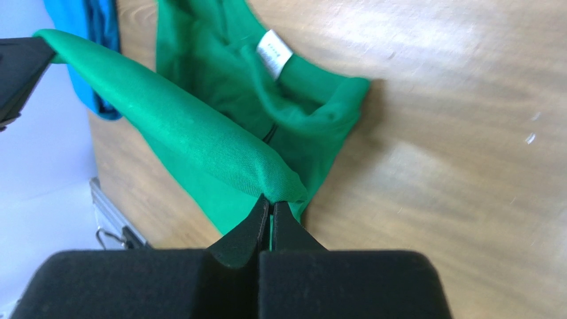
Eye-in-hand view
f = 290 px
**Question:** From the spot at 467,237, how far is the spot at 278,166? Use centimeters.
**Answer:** Straight line: 12.4 centimeters.

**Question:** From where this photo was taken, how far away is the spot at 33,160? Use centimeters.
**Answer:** The spot at 33,160 sits about 60.7 centimeters away.

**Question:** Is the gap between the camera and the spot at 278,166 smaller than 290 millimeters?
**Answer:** Yes.

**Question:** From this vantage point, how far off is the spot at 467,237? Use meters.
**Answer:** About 0.173 meters from the camera.

